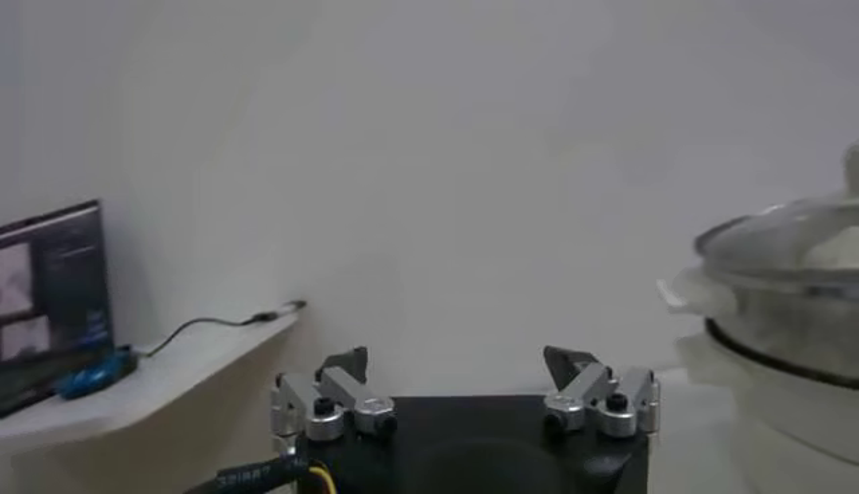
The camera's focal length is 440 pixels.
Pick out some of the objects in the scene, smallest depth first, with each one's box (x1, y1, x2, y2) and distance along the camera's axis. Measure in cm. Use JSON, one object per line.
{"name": "blue computer mouse", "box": [55, 346, 138, 400], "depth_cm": 51.0}
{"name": "black cable", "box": [144, 301, 307, 357], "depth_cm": 68.9}
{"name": "black laptop", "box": [0, 201, 113, 416], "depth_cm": 71.7}

